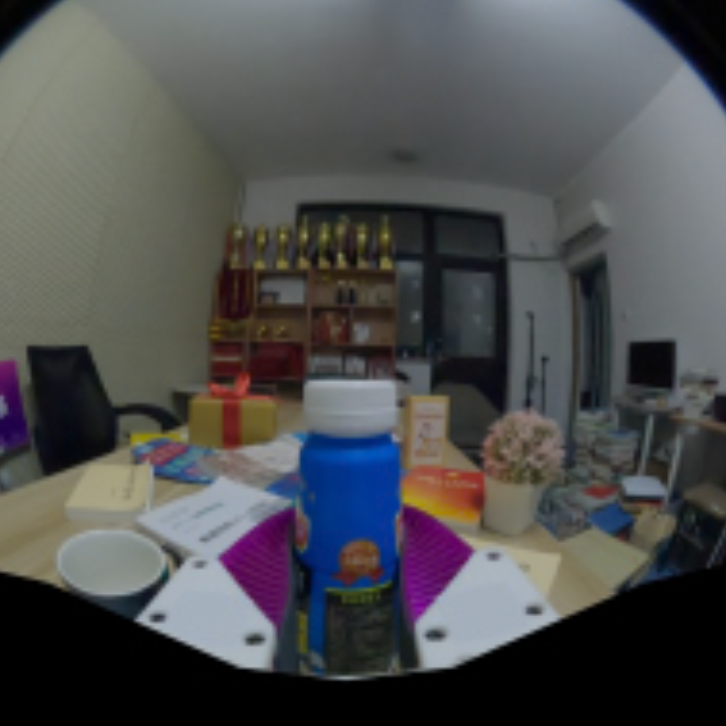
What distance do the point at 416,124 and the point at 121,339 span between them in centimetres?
299.0

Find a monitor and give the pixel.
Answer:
(651, 363)

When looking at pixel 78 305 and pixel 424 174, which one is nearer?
pixel 78 305

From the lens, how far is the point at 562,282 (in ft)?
11.721

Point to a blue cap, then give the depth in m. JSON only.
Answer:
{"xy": [351, 409], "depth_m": 0.100}

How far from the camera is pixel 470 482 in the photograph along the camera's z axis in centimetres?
50.9

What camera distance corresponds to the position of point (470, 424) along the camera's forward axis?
9.241ft

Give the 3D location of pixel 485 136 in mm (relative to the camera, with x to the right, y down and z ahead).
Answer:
(1196, -2169, 2485)

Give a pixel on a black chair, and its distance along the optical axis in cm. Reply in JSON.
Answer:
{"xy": [71, 401], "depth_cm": 107.3}

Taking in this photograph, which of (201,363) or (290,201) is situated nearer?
(201,363)

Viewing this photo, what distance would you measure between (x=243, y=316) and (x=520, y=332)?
303.1cm

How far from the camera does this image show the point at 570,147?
2261 millimetres

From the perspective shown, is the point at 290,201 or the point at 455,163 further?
the point at 290,201

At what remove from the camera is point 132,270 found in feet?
6.076

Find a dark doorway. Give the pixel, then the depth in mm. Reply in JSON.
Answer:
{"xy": [455, 301], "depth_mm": 3587}

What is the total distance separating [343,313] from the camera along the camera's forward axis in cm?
330.4

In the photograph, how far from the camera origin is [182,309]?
101.75 inches

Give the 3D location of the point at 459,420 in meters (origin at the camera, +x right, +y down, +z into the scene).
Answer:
(0.850, 0.501, 2.851)

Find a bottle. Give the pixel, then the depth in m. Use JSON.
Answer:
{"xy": [351, 524], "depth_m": 0.092}

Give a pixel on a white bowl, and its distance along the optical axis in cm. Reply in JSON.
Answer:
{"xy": [113, 562], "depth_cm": 13.4}

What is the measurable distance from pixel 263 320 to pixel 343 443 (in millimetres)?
3386

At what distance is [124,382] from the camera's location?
187.7 centimetres

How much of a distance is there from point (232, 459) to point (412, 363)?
9.802 ft
